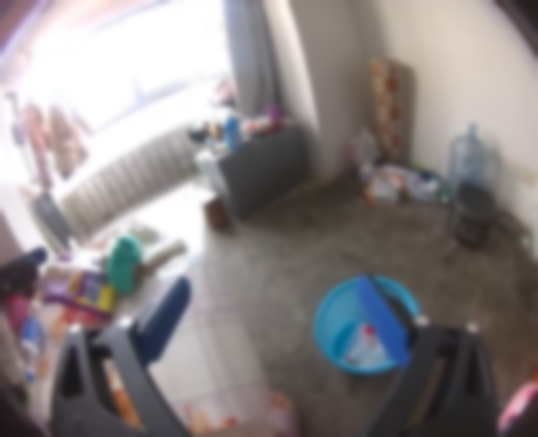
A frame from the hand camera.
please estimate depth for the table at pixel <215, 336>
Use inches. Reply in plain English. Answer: That's 7.7 inches.
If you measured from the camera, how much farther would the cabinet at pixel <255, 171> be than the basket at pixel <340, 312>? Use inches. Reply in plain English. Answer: Roughly 24.0 inches farther from the camera.
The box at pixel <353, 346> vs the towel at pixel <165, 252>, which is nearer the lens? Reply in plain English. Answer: The towel is closer to the camera.
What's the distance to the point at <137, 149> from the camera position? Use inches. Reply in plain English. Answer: Maybe 68.7 inches.
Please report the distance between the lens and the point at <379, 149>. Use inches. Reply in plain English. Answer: Roughly 48.2 inches.
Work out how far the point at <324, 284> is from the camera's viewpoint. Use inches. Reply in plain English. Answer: Maybe 28.9 inches.
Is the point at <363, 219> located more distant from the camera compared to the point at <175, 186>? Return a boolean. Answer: false
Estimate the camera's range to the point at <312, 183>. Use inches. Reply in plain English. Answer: I'd say 53.4 inches.
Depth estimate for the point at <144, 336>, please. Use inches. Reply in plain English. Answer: About 2.3 inches from the camera.
